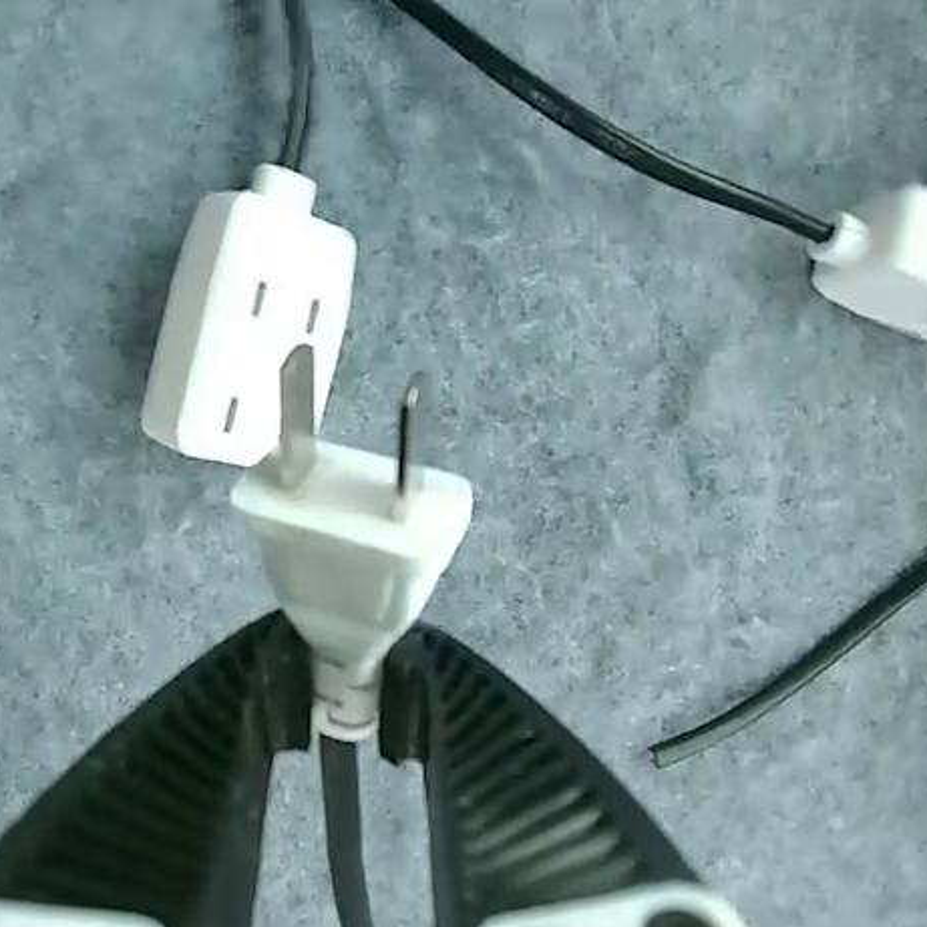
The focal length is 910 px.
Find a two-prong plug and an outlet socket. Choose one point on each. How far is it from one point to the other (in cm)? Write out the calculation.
Two-prong plug: at (352, 531), depth: about 10.1 cm
Outlet socket: at (248, 324), depth: about 18.1 cm
Offset in the image plane: about 4.5 cm
Depth offset = 18.1 - 10.1 = 8.0 cm
Straight-line distance = sqrt(offset in the image plane^2 + depth offset^2) = sqrt(4.5^2 + 8.0^2) = 9.2 cm
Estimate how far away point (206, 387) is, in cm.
17.9
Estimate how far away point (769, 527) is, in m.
0.247
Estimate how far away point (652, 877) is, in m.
0.083
